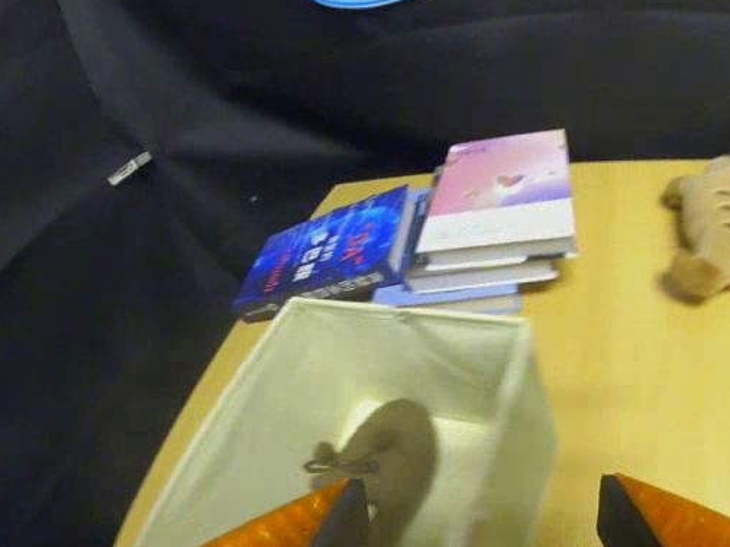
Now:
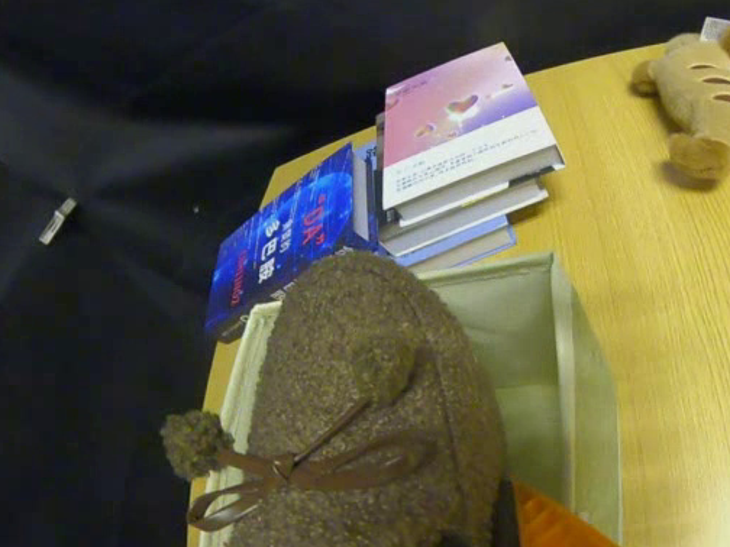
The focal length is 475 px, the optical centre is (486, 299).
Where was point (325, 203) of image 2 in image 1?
[370, 231]
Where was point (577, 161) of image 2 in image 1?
[592, 252]
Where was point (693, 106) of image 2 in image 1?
[703, 228]
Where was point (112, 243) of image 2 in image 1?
[171, 204]
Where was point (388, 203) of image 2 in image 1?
[423, 247]
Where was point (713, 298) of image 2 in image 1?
[661, 396]
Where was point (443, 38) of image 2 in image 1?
[516, 109]
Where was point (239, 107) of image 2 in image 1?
[323, 122]
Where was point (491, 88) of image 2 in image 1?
[538, 172]
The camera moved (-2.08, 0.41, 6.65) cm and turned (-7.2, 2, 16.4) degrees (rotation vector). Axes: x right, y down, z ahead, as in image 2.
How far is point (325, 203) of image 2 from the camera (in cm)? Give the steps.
In image 1: (370, 231)
Lens distortion: too large to triangulate
Depth ≈ 48.6 cm
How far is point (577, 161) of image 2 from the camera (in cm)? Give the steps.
In image 1: (592, 252)
Lens distortion: too large to triangulate
Depth ≈ 48.0 cm
